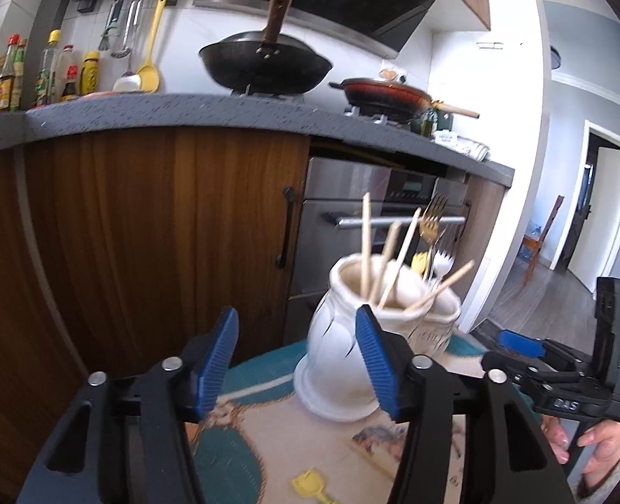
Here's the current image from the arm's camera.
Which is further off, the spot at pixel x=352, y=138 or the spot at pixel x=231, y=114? The spot at pixel x=352, y=138.
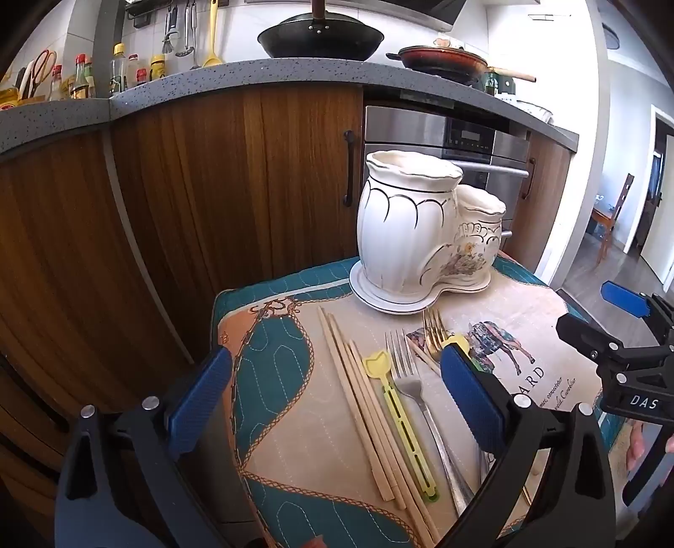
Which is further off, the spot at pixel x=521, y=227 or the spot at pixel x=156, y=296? The spot at pixel x=521, y=227.
